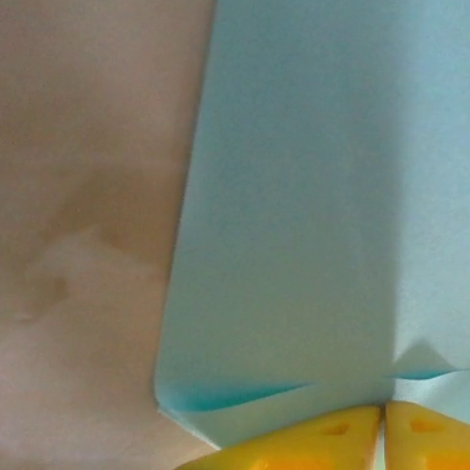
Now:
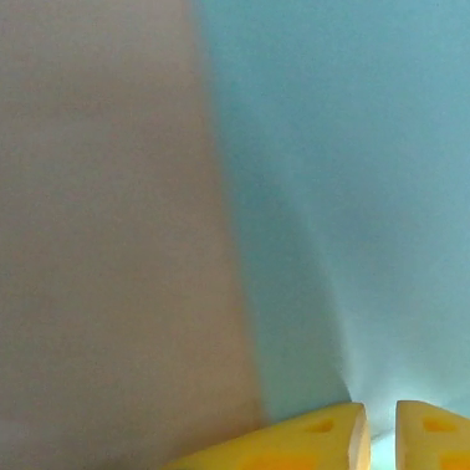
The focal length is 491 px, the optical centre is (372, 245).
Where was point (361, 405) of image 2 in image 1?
moved
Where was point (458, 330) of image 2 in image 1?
[466, 237]
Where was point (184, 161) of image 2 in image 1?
out of view
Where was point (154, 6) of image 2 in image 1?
out of view
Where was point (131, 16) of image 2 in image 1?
out of view
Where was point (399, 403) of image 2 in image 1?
moved
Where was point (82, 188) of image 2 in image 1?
out of view
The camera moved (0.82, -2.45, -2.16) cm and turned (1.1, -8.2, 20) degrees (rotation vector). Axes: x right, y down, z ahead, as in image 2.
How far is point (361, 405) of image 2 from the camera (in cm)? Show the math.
In image 1: it moved, so can't triangulate
Depth by eye ≈ 8.6 cm
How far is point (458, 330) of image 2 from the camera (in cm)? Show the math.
In image 1: (466, 237)
Lens distortion: small
Corrected for the turn = (466, 237) rotated by (-1.1, 8.2, -20) degrees = (533, 201)
Shift in y = 201 − 330 = -129 px
Pixels from centre = 201 − 245 = -44 px
Depth = (focal length × move down − pixels from centre × move ahead) / shift = (491 × (-2.45) − (-44) × (-2.16)) / (-129) = (-1202.95 − 95.04) / (-129) = -1297.99 / (-129) = 10.1 cm
